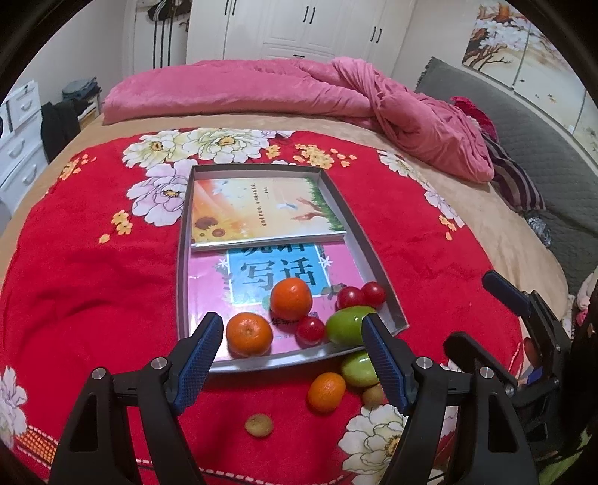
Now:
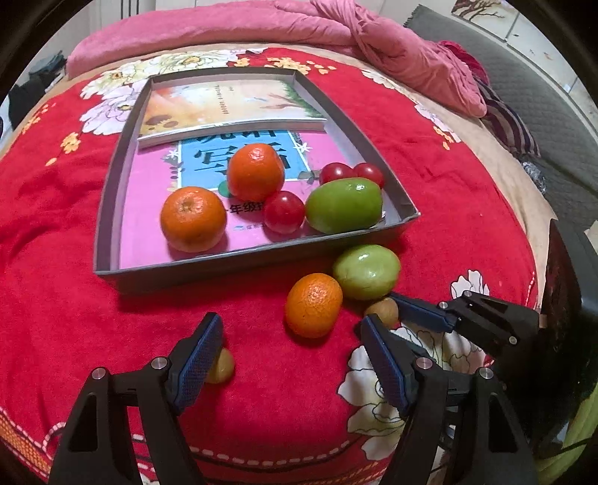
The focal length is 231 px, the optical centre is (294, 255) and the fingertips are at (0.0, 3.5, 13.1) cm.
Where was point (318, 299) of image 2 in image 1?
[329, 389]
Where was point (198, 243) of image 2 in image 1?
[254, 354]
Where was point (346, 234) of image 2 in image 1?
[351, 350]
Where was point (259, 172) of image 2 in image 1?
[295, 306]
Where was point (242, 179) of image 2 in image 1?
[283, 308]
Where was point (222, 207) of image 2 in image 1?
[270, 329]
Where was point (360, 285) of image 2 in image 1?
[358, 379]
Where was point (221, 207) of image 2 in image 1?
[269, 330]
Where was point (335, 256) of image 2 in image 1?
[343, 357]
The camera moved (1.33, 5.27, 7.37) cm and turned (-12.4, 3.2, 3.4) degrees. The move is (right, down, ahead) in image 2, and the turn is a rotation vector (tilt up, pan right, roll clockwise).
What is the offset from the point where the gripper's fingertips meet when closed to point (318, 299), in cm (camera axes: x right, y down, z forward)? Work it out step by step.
Same point in image 1: (329, 389)
Lens distortion: too large to triangulate
Depth by eye: about 12.6 cm
Right of the camera = (x - centre x) * depth / focal length = (318 - 294) * 12.6 / 231 = 1.3 cm
Down from the camera = (y - centre y) * depth / focal length = (299 - 255) * 12.6 / 231 = 2.4 cm
Offset = (right, down, depth) - fingertips = (1.3, 2.4, 12.6) - (0.0, 3.5, 13.1) = (1.3, -1.1, -0.5) cm
Between the fingers? maybe
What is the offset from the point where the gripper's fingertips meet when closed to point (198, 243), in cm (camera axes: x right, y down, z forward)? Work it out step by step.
Same point in image 1: (254, 354)
Lens distortion: too large to triangulate
Depth by eye: about 12.1 cm
Right of the camera: about -5.4 cm
Down from the camera: about -0.7 cm
Offset = (right, down, depth) - fingertips = (-5.4, -0.7, 12.1) - (0.0, 3.5, 13.1) = (-5.4, -4.2, -1.0) cm
Between the fingers? no
